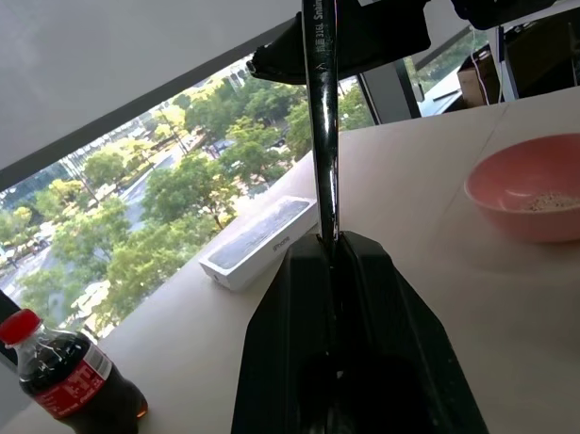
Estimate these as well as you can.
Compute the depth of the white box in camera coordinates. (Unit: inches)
19.7

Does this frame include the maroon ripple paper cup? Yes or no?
No

